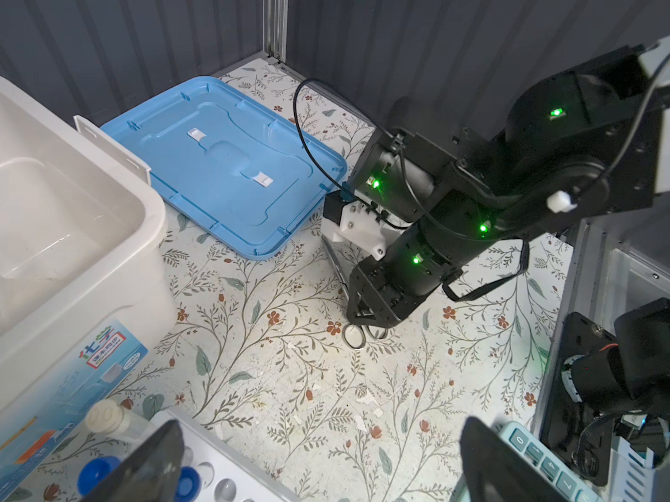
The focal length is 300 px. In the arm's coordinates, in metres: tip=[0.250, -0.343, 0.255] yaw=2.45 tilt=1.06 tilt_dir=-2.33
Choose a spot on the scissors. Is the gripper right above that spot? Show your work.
Scissors: pixel (348, 327)
Spot straight below the gripper: (285, 465)
Gap right in the picture ≈ 0.070 m
Gap up in the picture ≈ 0.138 m
Picture right, in the arm's axes = (cos(yaw), sin(yaw)) = (cos(2.45), sin(2.45)) = (-0.770, 0.638)
Picture up, in the arm's axes = (-sin(yaw), cos(yaw)) = (-0.638, -0.770)
Move = gap right × picture right + gap up × picture up = 0.070 × (-0.770, 0.638) + 0.138 × (-0.638, -0.770) = (-0.142, -0.062) m
New position = tip + move = (0.250, -0.343) + (-0.142, -0.062) = (0.108, -0.405) m
Distance to move = √((-0.142)² + (-0.062)²) = 0.155 m
Lined up (within 0.02 m)? 0.155 ≥ 0.02, so no
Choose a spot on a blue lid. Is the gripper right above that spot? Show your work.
Blue lid: pixel (206, 166)
Spot straight below the gripper: (285, 465)
Gap right in the picture ≈ -0.143 m
Gap up in the picture ≈ 0.364 m
Picture right, in the arm's axes = (cos(yaw), sin(yaw)) = (cos(2.45), sin(2.45)) = (-0.770, 0.638)
Picture up, in the arm's axes = (-sin(yaw), cos(yaw)) = (-0.638, -0.770)
Move = gap right × picture right + gap up × picture up = -0.143 × (-0.770, 0.638) + 0.364 × (-0.638, -0.770) = (-0.122, -0.372) m
New position = tip + move = (0.250, -0.343) + (-0.122, -0.372) = (0.128, -0.715) m
Distance to move = √((-0.122)² + (-0.372)²) = 0.391 m
Lined up (within 0.02 m)? 0.391 ≥ 0.02, so no
